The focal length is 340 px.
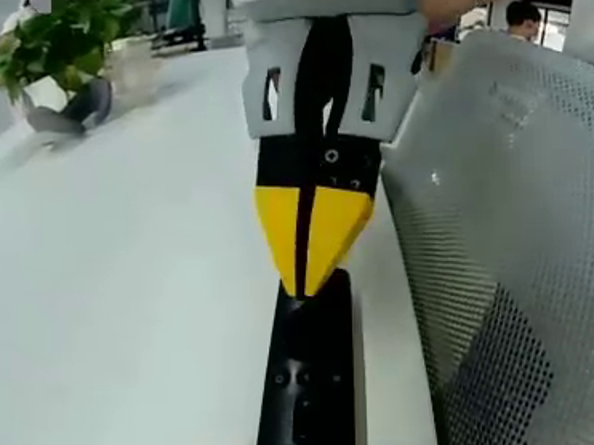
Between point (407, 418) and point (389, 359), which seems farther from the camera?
point (389, 359)

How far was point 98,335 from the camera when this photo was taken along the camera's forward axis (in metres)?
0.163

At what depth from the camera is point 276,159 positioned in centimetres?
14.0

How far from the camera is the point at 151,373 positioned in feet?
0.473

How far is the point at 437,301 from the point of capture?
18.6 centimetres

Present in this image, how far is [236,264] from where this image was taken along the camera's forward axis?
8.13 inches

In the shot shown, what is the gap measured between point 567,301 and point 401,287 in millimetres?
95

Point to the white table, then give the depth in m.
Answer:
(53,352), 0.152 m

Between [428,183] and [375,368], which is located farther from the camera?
[428,183]

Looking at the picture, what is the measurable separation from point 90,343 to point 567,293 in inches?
9.86

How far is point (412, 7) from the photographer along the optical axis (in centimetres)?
11.4

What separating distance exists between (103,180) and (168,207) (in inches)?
5.04

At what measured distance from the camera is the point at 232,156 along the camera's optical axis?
342 millimetres

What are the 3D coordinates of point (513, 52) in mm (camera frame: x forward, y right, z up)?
(182, 147, 129)

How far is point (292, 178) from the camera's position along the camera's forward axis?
13.8 centimetres

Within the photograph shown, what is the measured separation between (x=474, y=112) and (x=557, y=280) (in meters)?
0.137

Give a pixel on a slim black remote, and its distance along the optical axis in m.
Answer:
(303, 384), 0.123 m

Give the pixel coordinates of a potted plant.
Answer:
[56, 40]

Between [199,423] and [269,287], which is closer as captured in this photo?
[199,423]

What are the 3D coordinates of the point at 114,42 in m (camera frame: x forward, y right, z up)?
(0.503, -0.337, 0.354)
